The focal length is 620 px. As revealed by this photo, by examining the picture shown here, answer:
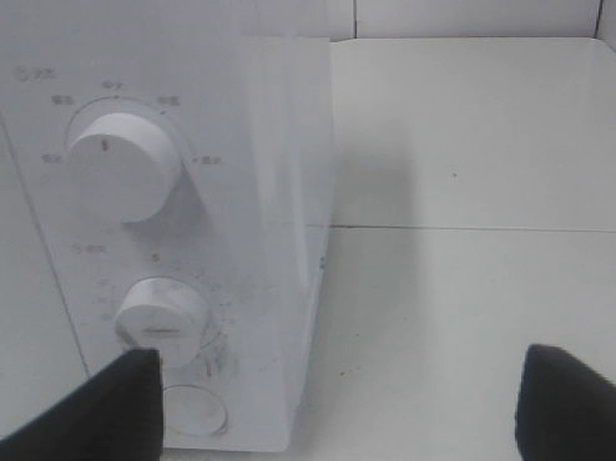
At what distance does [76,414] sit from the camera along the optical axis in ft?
0.299

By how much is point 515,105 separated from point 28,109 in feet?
2.164

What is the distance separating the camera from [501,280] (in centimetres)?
46.3

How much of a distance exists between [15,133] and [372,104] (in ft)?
1.955

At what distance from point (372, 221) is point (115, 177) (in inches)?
13.57

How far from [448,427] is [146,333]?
18.3cm

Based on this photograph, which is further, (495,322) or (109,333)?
(495,322)

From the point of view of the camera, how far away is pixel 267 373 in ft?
0.948

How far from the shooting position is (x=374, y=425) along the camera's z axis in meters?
0.353

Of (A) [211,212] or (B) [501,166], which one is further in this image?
(B) [501,166]

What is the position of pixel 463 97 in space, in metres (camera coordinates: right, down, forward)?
(0.201, -0.172, 0.799)

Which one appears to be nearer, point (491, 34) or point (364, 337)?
point (364, 337)

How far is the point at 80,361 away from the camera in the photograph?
299mm

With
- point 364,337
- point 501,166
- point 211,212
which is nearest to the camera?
point 211,212

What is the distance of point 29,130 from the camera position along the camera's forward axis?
9.33 inches

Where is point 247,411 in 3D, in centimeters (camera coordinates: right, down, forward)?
(-2.9, 8.8, 30.5)

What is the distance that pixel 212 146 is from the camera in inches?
9.10

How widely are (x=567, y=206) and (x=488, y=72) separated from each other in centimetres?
39.1

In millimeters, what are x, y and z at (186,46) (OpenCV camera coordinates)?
(-41, -62, 214)

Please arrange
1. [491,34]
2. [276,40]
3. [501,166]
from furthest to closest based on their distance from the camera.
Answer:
[491,34]
[501,166]
[276,40]

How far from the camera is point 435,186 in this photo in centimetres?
59.7

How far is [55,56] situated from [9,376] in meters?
0.168

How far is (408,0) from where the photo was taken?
37.86 inches
